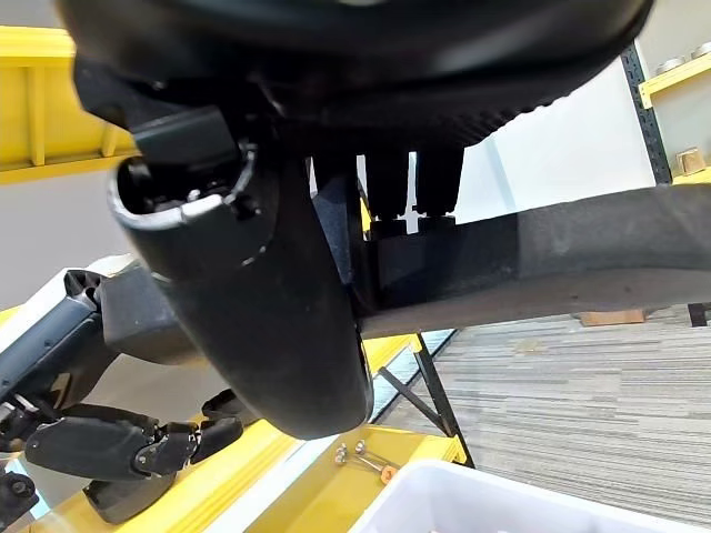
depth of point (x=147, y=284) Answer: From the lens, point (x=147, y=284) is about 13.1 centimetres away.
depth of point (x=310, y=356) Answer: From the lens, point (x=310, y=356) is about 7.1 centimetres away.
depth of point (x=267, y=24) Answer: From the lens, point (x=267, y=24) is about 4.2 centimetres away.
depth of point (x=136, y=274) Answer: From the lens, point (x=136, y=274) is about 13.7 centimetres away.
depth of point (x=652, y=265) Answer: From the lens, point (x=652, y=265) is about 6.6 centimetres away.
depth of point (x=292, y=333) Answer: From the lens, point (x=292, y=333) is about 6.7 centimetres away.
